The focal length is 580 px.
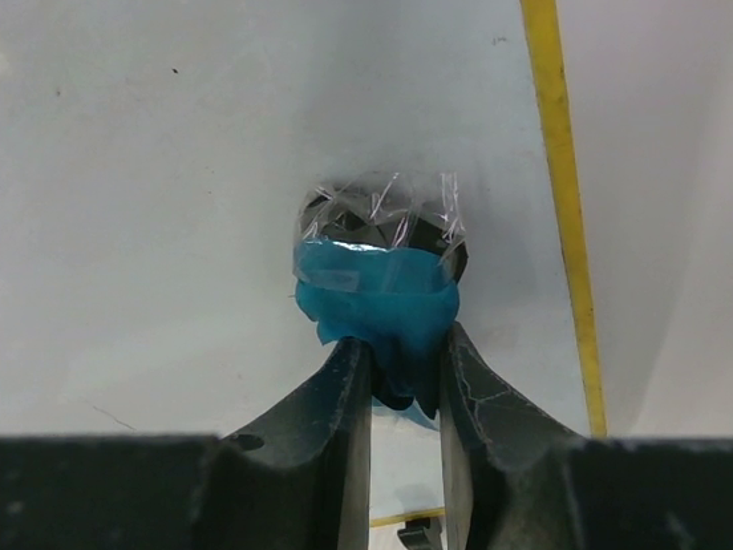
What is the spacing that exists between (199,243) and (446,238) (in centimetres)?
7.0

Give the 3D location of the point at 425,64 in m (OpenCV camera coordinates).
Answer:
(0.013, -0.047, 0.126)

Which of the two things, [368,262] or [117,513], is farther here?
[368,262]

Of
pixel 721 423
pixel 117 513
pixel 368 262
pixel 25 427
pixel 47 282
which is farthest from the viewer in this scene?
pixel 721 423

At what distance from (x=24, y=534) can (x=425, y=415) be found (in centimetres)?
12.0

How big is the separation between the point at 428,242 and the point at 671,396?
8.77 inches

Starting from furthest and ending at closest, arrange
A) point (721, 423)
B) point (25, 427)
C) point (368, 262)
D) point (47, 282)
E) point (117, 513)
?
1. point (721, 423)
2. point (25, 427)
3. point (47, 282)
4. point (368, 262)
5. point (117, 513)

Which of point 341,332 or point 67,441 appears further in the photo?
point 341,332

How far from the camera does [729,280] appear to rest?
268 millimetres

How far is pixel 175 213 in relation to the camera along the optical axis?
0.482 feet

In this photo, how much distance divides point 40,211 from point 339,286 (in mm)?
78

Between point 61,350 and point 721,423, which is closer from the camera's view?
point 61,350

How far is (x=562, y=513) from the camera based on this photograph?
0.033m

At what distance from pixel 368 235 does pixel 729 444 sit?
0.286 feet

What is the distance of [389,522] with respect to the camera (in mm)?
296

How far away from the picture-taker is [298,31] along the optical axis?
11.9 centimetres

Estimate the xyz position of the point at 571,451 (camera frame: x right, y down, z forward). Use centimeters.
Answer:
(1.2, 1.0, 3.3)

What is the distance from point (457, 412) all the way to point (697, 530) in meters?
0.061

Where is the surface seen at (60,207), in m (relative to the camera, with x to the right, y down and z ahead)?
(-0.073, -0.016, 0.144)

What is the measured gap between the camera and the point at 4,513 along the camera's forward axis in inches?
1.32

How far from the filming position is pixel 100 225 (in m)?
0.148

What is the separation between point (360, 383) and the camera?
10.0cm

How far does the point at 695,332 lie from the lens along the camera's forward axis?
272 mm
